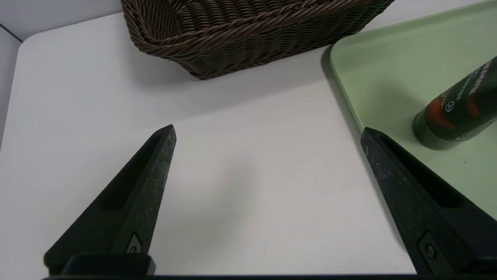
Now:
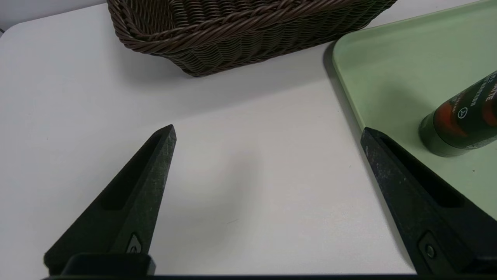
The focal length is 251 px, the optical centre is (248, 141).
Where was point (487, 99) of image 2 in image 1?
[470, 93]
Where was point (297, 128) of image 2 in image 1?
[298, 125]
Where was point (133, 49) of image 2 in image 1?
[146, 52]
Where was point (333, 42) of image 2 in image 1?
[330, 45]
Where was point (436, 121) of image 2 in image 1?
[427, 116]
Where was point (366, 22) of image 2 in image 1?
[361, 27]
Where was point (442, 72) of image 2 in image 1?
[434, 72]
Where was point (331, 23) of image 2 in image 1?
[327, 28]
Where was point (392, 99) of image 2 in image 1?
[387, 98]
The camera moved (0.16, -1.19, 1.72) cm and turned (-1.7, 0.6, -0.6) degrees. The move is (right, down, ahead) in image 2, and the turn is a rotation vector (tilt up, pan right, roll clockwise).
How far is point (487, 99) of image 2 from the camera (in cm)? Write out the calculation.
Match in image 1: (470, 93)
Lens distortion: small
With the camera's turn undone = (470, 93) rotated by (1.7, -0.6, 0.6) degrees = (467, 88)
Shift in x = 467 - 487 = -20 px
Pixels from centre = 467 - 248 = 219 px
Depth = (focal length * move right - pixels from centre * move ahead) / shift = (251 * 0.16 - 219 * 1.72) / (-20) = (40.16 - 376.68) / (-20) = -336.52 / (-20) = 16.8 cm
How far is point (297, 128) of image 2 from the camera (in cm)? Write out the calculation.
Match in image 1: (298, 125)
Lens distortion: small
With the camera's turn undone = (298, 125) rotated by (1.7, -0.6, 0.6) degrees = (296, 118)
Shift in y = 118 - 128 = -10 px
Pixels from centre = 118 - 141 = -23 px
Depth = (focal length * move down - pixels from centre * move ahead) / shift = (251 * (-1.19) - (-23) * 1.72) / (-10) = (-298.69 - (-39.56)) / (-10) = -259.13 / (-10) = 25.9 cm
